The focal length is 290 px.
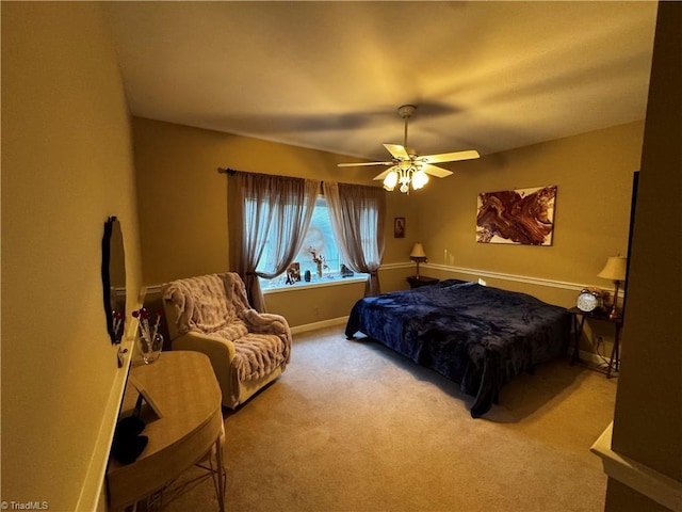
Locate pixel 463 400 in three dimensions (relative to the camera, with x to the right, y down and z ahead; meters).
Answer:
(1.06, 1.26, 2.50)

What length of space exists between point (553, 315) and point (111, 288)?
12.1ft

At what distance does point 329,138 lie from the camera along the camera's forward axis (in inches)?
138

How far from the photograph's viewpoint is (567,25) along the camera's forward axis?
155 centimetres

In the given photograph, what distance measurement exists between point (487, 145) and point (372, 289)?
2.57m

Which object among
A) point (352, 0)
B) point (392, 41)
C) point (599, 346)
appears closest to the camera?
point (352, 0)

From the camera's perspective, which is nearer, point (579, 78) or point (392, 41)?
point (392, 41)

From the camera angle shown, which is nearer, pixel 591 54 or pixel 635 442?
pixel 635 442

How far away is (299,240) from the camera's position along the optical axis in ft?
12.6

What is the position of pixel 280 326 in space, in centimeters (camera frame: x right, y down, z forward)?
(-59, 70, 282)

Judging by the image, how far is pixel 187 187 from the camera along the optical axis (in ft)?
10.4

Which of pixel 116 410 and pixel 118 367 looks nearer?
pixel 116 410

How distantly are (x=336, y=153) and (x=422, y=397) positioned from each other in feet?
10.8

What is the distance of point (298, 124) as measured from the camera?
3.03 m

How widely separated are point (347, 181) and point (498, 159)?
2.13 m

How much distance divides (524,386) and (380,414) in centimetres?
147

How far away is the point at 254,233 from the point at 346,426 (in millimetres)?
2341

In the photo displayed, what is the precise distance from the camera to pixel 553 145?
3.47m

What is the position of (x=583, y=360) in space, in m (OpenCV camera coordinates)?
(2.75, 1.18, 3.25)

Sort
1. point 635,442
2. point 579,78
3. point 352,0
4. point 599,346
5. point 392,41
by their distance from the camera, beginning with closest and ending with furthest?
1. point 635,442
2. point 352,0
3. point 392,41
4. point 579,78
5. point 599,346

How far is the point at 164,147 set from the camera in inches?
119

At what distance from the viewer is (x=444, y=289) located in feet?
13.0

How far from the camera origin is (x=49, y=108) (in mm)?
736
